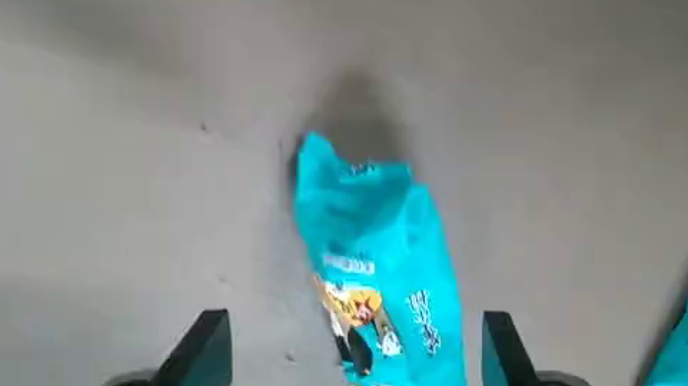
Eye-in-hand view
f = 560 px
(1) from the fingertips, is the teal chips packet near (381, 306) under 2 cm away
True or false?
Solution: False
